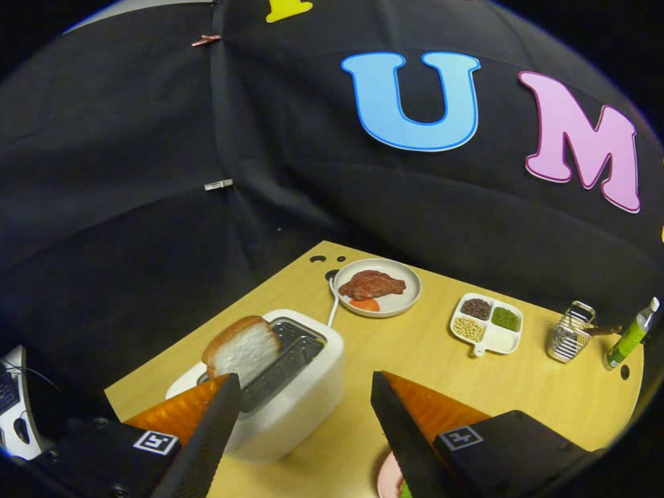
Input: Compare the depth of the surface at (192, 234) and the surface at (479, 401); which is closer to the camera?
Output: the surface at (479, 401)
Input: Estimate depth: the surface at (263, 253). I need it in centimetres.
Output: 103.3 cm
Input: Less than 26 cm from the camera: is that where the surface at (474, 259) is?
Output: no
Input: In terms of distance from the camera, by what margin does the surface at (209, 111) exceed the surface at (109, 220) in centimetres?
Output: 16.9 cm
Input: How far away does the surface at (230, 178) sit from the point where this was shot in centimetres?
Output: 90.2 cm
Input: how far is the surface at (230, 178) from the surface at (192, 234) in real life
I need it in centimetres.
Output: 27.7 cm
